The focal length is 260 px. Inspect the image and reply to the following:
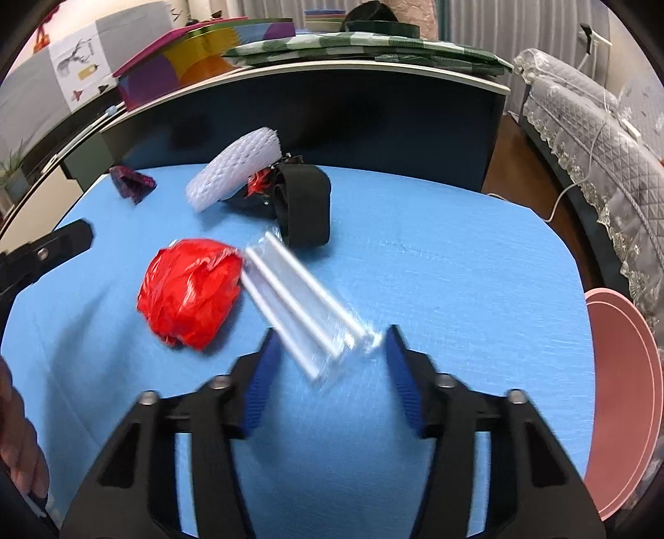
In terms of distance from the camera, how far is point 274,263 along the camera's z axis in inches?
5.78

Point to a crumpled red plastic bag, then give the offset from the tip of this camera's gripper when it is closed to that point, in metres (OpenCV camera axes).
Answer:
(191, 290), offset (-0.073, -0.027, -0.013)

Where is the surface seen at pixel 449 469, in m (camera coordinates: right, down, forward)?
(0.028, 0.047, 0.042)

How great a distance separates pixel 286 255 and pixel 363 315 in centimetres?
5.4

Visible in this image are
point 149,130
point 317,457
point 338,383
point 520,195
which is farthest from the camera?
point 520,195

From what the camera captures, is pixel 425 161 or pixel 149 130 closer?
pixel 425 161

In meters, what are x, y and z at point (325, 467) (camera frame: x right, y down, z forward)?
(-0.003, 0.087, 0.089)

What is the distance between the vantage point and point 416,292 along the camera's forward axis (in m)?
0.139

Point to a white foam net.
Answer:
(234, 165)

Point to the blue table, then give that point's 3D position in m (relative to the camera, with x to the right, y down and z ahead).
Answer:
[456, 270], at (0.078, -0.001, 0.146)

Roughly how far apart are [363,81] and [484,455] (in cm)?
24.6

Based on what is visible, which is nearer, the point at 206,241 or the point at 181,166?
the point at 206,241

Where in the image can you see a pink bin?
(623, 393)

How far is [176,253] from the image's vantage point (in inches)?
5.40

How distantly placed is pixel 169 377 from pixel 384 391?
0.394 feet

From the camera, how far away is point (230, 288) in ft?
0.439

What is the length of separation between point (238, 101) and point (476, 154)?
0.217 meters

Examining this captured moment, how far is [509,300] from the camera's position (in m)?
0.129

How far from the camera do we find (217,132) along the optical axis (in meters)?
0.224

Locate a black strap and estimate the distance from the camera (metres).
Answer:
[302,207], 0.133 metres

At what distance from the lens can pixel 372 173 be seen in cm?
20.9

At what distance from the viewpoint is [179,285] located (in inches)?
4.62
